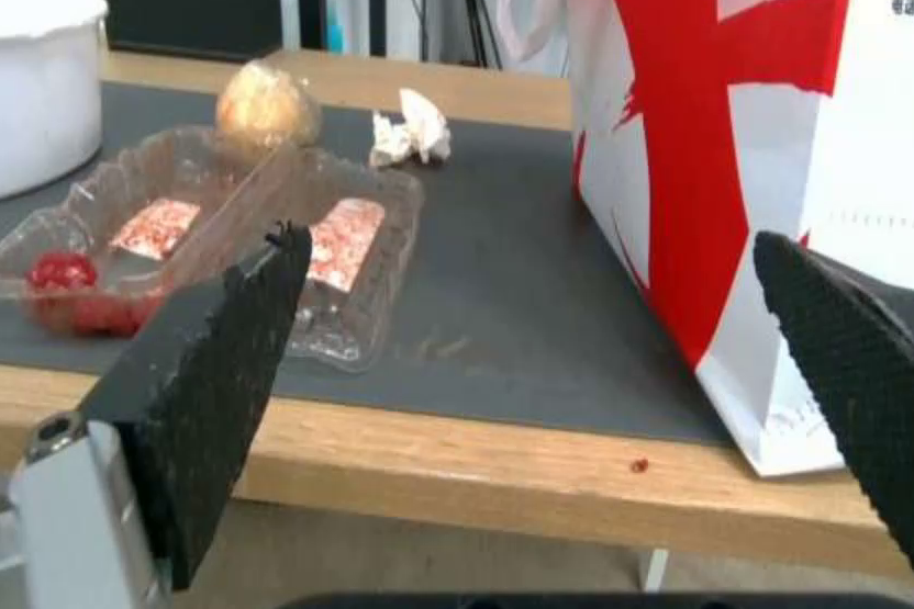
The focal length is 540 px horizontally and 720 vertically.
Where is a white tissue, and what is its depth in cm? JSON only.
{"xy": [422, 136], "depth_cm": 49.4}
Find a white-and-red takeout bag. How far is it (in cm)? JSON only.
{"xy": [792, 18], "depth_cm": 19.7}
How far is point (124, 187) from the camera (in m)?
0.364
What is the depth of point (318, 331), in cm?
29.4
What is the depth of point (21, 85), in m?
0.363
